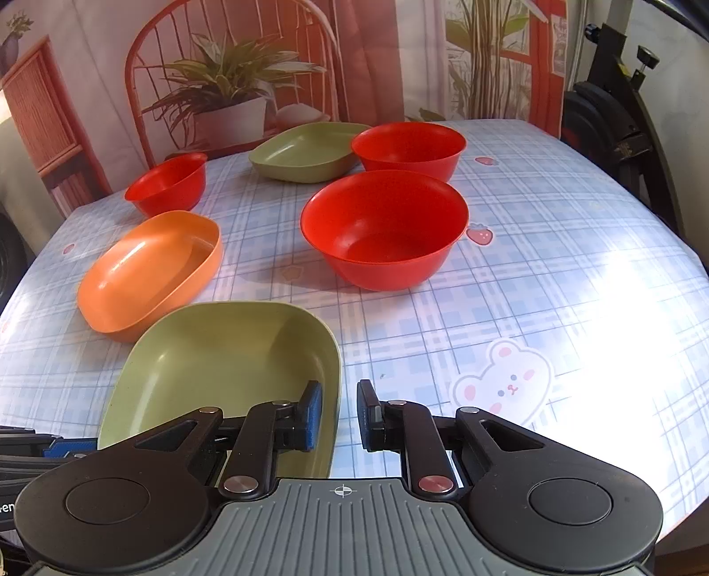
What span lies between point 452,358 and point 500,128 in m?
0.45

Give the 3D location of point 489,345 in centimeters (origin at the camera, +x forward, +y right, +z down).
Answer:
(19.9, 9.7, 2.4)

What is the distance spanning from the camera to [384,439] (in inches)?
3.68

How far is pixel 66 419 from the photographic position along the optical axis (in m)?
0.20

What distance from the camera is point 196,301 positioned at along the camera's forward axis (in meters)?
0.26

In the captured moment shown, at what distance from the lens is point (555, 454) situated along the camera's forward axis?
5.8 cm

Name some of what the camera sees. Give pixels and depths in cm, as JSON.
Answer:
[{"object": "table", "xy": [553, 275], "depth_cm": 22.8}]

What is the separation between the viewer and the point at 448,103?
0.55m

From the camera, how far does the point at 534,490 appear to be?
0.160ft

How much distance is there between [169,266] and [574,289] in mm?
367

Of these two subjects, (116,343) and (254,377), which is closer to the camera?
(254,377)

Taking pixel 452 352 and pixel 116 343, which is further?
pixel 116 343

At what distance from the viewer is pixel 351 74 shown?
1.663 feet

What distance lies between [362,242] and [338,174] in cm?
12.4

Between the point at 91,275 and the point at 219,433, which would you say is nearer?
the point at 219,433

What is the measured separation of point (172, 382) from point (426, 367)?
0.16 metres

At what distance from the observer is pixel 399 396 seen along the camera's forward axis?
0.615 ft

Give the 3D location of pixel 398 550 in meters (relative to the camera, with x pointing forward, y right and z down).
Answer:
(0.040, 0.009, 0.037)
